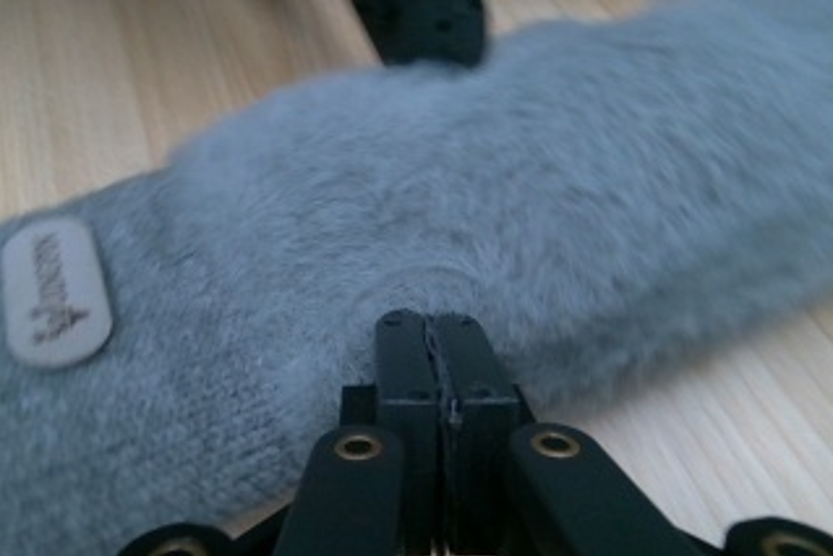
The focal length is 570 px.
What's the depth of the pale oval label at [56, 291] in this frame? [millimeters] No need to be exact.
124
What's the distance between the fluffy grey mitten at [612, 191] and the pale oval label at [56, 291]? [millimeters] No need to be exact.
119
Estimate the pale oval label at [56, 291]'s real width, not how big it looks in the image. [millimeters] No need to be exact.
21
